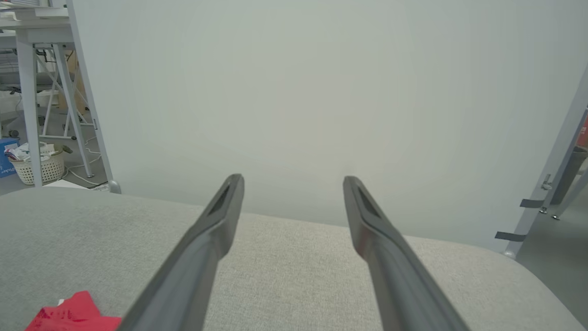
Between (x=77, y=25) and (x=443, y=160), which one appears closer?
(x=443, y=160)

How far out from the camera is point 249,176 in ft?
2.281

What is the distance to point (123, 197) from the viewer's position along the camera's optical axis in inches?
21.19

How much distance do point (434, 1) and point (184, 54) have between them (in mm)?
555

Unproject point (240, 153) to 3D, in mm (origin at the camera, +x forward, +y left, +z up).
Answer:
(677, 147, 33)

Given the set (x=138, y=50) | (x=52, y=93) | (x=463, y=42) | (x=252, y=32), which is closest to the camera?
(x=463, y=42)

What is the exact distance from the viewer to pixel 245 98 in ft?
2.014

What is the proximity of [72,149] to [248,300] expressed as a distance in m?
2.182

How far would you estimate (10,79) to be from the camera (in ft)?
6.289

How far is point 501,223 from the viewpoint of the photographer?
1.936 feet

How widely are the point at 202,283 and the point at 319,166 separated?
0.577 metres

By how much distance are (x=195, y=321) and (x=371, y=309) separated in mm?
304

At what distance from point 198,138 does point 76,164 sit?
1433 mm

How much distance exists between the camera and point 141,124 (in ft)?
2.365

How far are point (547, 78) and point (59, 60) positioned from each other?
1881 millimetres

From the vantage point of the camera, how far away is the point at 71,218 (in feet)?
1.420

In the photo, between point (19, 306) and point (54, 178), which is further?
point (54, 178)

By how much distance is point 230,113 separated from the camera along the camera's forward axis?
2.096 feet

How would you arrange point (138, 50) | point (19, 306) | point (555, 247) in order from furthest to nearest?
point (555, 247) → point (138, 50) → point (19, 306)

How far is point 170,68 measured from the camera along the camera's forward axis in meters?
0.629

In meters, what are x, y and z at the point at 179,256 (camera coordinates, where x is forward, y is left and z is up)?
(0.069, 0.032, -0.025)

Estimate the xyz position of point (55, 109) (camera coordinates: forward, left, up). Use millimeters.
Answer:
(2264, 2323, 544)

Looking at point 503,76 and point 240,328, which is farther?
point 503,76
